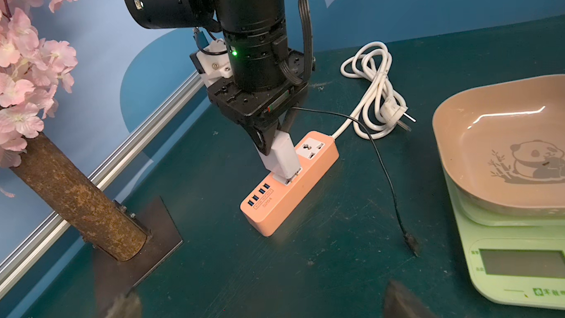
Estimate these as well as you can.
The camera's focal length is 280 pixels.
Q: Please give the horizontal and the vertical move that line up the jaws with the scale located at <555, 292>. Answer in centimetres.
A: 21.4 cm right, then 9.9 cm down
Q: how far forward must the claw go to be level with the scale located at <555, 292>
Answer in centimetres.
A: 6.7 cm
